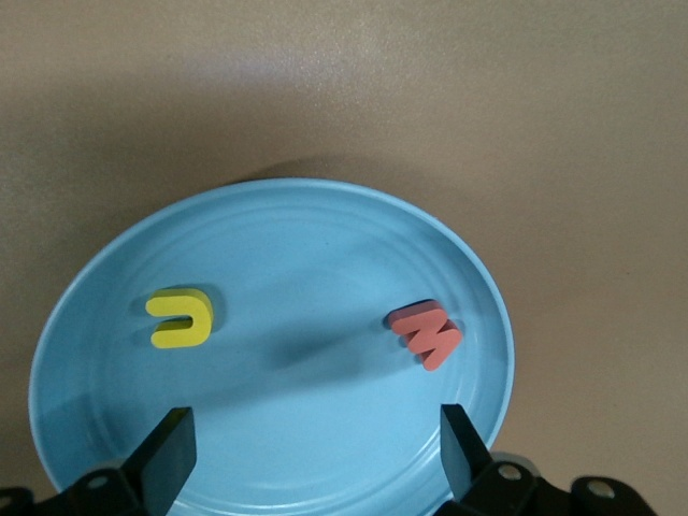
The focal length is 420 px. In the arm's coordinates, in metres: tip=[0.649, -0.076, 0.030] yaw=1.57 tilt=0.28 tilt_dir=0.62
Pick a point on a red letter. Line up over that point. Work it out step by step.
Red letter: at (427, 334)
Going straight down, the gripper lands at: (311, 365)
Gap right in the image: about 0.053 m
Gap up in the image: about 0.015 m
Image right, in the arm's axes = (cos(yaw), sin(yaw)) = (cos(1.57), sin(1.57)) = (0.001, 1.000)
Image up, in the arm's axes = (-sin(yaw), cos(yaw)) = (-1.000, 0.001)
Move = gap right * image right + gap up * image up = 0.053 * (0.001, 1.000) + 0.015 * (-1.000, 0.001) = (-0.015, 0.053) m
Target = tip + move = (0.649, -0.076) + (-0.015, 0.053) = (0.634, -0.023) m
Distance to move = sqrt((-0.015)^2 + 0.053^2) = 0.055 m
Lined up before the move (within 0.02 m)? 0.055 >= 0.02, so no
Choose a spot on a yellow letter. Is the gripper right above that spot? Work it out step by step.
Yellow letter: at (202, 319)
Going straight down, the gripper lands at: (311, 365)
Gap right in the image: about -0.043 m
Gap up in the image: about 0.032 m
Image right, in the arm's axes = (cos(yaw), sin(yaw)) = (cos(1.57), sin(1.57)) = (0.001, 1.000)
Image up, in the arm's axes = (-sin(yaw), cos(yaw)) = (-1.000, 0.001)
Move = gap right * image right + gap up * image up = -0.043 * (0.001, 1.000) + 0.032 * (-1.000, 0.001) = (-0.032, -0.043) m
Target = tip + move = (0.649, -0.076) + (-0.032, -0.043) = (0.617, -0.119) m
Distance to move = sqrt((-0.032)^2 + (-0.043)^2) = 0.054 m
Lined up (within 0.02 m)? 0.054 >= 0.02, so no
